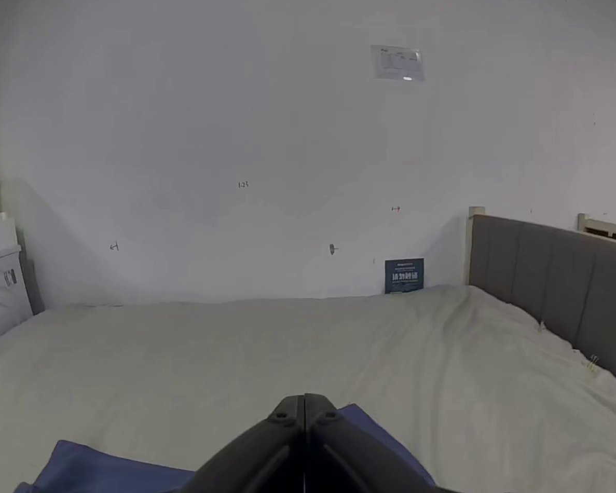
- Estimate the extra distance from the camera to the spot at [427, 218] compared with the spot at [272, 351].
[a] 22 centimetres [b] 47 centimetres
- b
- Distance of the spot at [230, 103] from camera < 270 centimetres?
[a] Yes [b] No
- a
- The spot at [374, 210] is how far from the camera?
[a] 82 centimetres [b] 118 centimetres
- b
- For the log: distance between the spot at [272, 351] and the spot at [70, 416]?
[a] 26 centimetres [b] 13 centimetres [c] 52 centimetres [d] 106 centimetres
- c
- Hey, which is nearer the camera, the spot at [214, 333] or the spot at [192, 142]?
[a] the spot at [214, 333] [b] the spot at [192, 142]
- a
- Tell me how far it is between the spot at [230, 103] and the spot at [374, 210].
[a] 73 centimetres [b] 192 centimetres [c] 119 centimetres [d] 310 centimetres
- a
